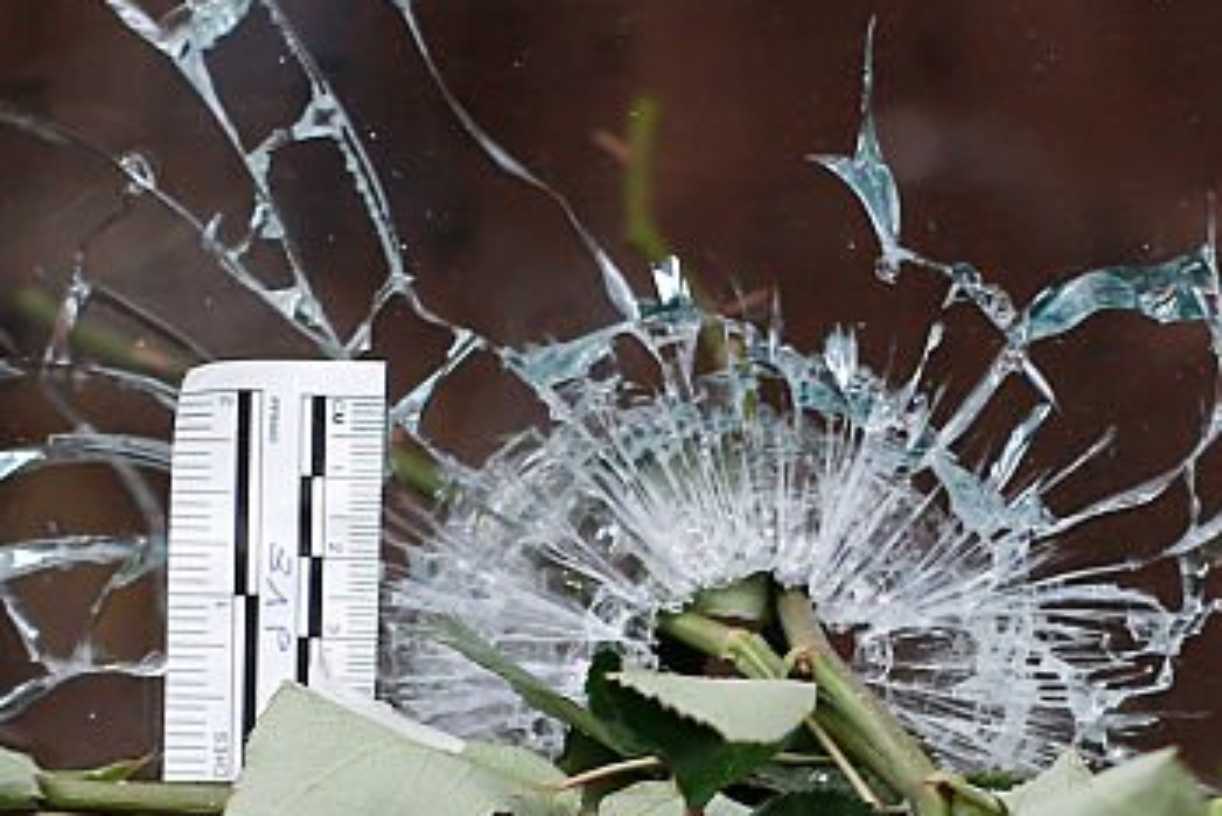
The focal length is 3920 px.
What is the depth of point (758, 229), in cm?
58.8
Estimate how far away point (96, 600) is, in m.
0.600
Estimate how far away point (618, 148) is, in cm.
58.8
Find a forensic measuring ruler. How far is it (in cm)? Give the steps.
Position in the image: (271, 544)
Edges: (225, 779), (306, 362)
Apparent size = √((306 − 225)² + (779 − 362)²) = 425 px
Real size ≈ 6.2 cm
Distance = focal length × real size / apparent size = 3920 × 6.2 / 425 = 57.2 cm
